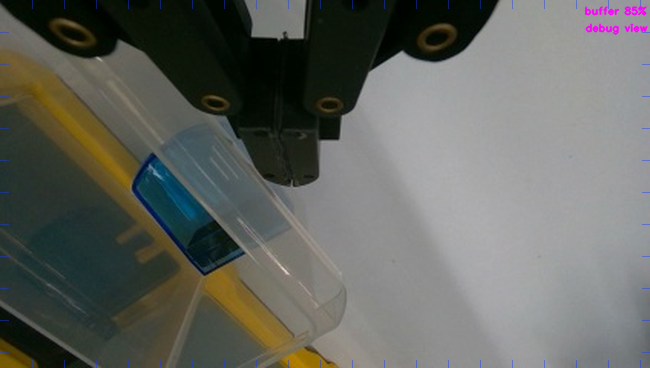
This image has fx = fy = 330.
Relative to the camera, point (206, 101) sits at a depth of 7.1 centimeters.
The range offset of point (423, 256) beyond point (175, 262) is 4.6 centimeters.
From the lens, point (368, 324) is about 24.8 centimeters away.
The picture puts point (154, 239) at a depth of 17.6 centimeters.
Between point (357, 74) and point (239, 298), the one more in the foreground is point (357, 74).
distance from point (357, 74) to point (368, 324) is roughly 22.6 centimeters
